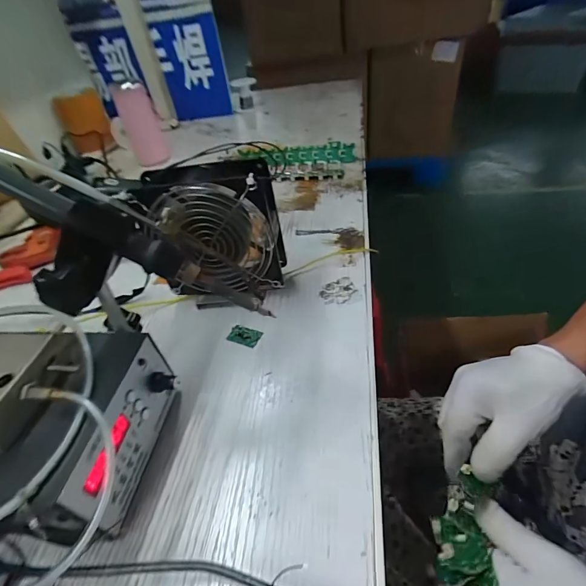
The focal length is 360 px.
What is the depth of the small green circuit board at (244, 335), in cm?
32.8
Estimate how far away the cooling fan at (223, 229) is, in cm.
33.6
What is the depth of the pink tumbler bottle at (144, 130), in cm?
69.5
